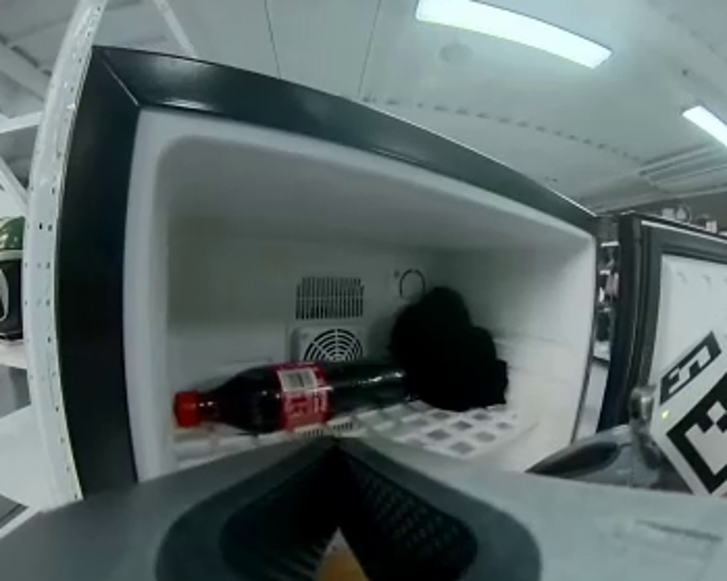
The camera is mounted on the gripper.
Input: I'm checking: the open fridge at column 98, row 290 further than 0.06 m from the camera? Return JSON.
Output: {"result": true}
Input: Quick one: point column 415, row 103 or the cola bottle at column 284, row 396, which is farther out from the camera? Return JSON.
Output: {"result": "point column 415, row 103"}
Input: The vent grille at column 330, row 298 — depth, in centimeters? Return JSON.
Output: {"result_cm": 35.9}
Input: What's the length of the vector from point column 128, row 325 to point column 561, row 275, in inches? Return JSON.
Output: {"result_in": 14.4}
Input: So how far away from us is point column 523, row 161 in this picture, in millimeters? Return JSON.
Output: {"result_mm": 3823}
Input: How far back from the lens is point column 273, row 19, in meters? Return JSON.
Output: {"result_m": 1.662}
